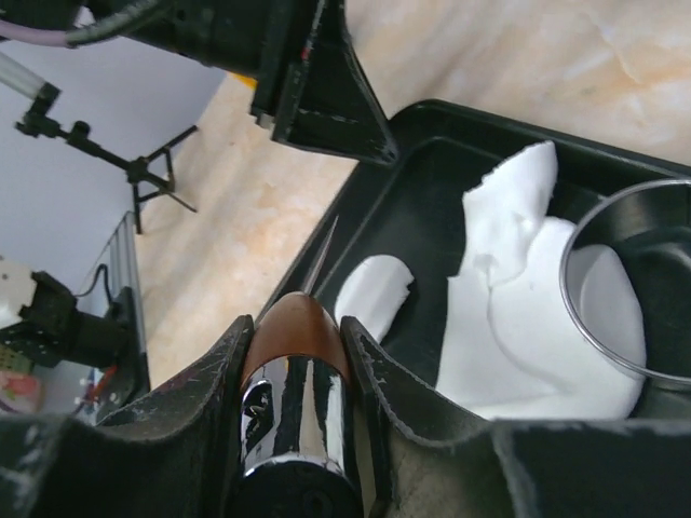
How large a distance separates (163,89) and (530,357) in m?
0.705

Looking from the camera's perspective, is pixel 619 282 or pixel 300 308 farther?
pixel 619 282

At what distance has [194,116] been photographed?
765mm

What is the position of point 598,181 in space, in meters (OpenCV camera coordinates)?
(0.117, -0.036, 0.225)

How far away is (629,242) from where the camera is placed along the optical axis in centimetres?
20.4

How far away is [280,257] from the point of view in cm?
40.9

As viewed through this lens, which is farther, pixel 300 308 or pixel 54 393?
pixel 54 393

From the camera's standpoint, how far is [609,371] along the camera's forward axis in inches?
7.49

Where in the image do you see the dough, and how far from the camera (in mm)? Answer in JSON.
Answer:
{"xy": [515, 313], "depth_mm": 225}

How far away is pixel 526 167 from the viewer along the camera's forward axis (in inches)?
9.01

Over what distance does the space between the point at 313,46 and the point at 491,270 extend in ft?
0.503

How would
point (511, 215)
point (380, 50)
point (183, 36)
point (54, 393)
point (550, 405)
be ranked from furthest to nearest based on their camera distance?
point (54, 393), point (380, 50), point (183, 36), point (511, 215), point (550, 405)

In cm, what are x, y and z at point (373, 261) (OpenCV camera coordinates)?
(1.8, 0.2, 32.2)

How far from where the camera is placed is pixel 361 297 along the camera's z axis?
31.6 centimetres

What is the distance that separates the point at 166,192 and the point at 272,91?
0.415 m

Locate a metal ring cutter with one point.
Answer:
(659, 281)

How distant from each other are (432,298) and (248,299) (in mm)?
198

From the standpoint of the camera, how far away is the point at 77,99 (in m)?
0.679

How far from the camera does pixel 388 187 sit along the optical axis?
1.118ft
